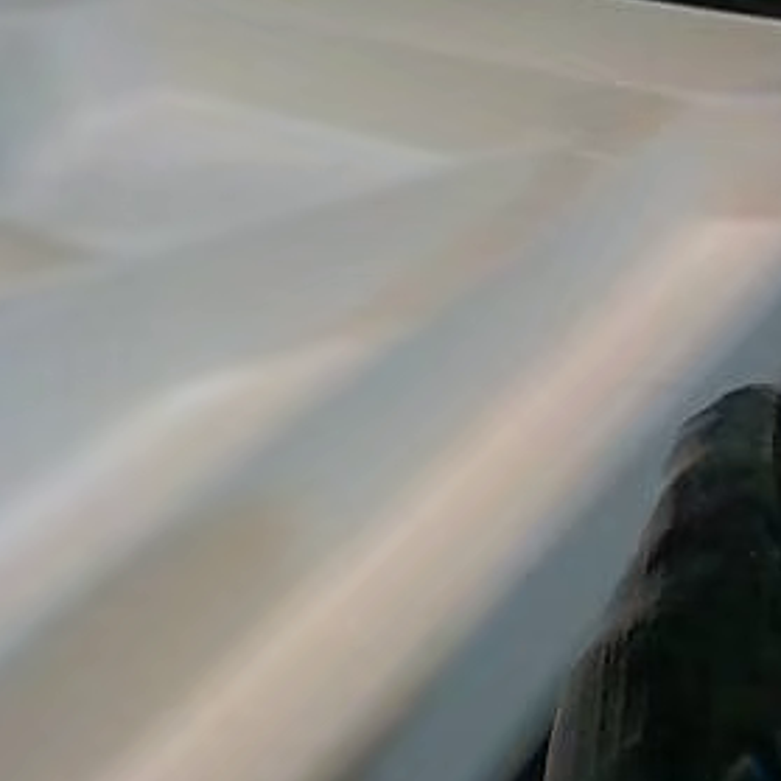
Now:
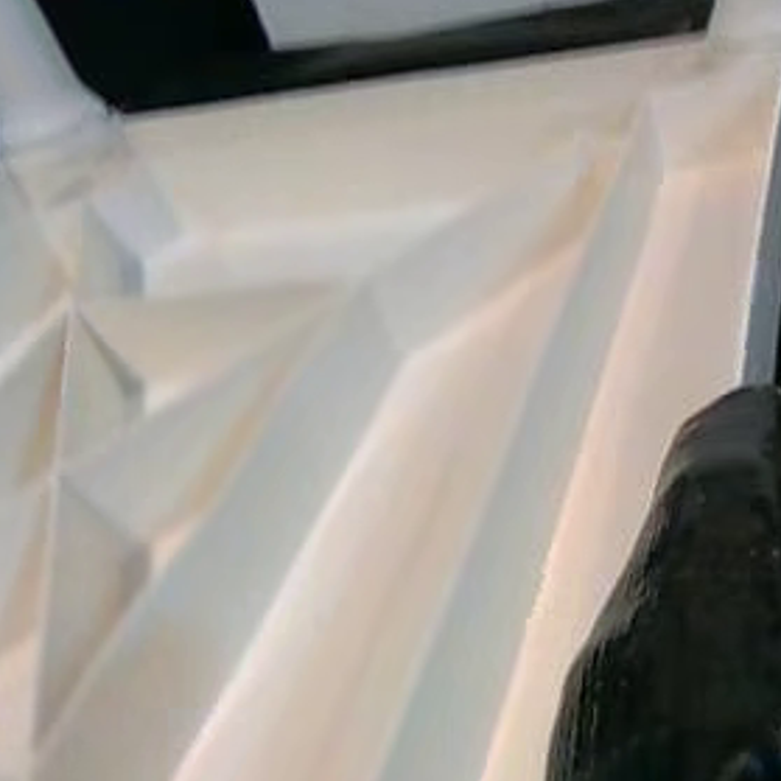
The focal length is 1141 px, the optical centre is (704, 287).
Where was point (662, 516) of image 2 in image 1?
on the gripper
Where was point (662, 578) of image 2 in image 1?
on the gripper
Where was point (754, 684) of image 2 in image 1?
on the gripper
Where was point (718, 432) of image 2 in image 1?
on the gripper
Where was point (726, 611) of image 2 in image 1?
on the gripper
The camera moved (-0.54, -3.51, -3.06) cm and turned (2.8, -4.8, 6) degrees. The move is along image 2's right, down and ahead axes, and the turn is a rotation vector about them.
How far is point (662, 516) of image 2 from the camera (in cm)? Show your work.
Same point in image 1: it moves with the camera, so can't triangulate
Estimated depth: about 7.1 cm
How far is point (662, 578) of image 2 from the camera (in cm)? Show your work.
Same point in image 1: it moves with the camera, so can't triangulate
Estimated depth: about 6.6 cm
